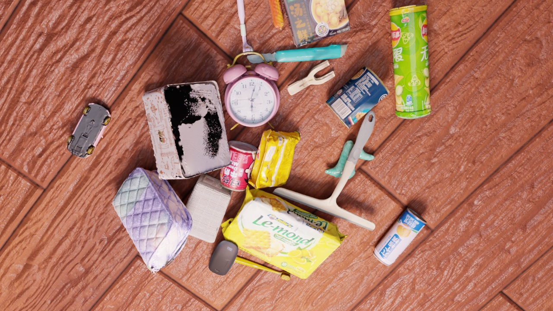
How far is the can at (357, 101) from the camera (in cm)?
81.2
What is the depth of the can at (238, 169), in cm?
85.2
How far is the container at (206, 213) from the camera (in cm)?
86.6
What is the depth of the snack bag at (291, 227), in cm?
87.7
